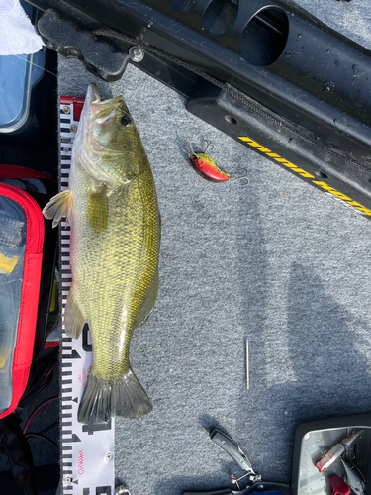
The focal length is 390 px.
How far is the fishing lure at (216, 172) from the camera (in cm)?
48.5
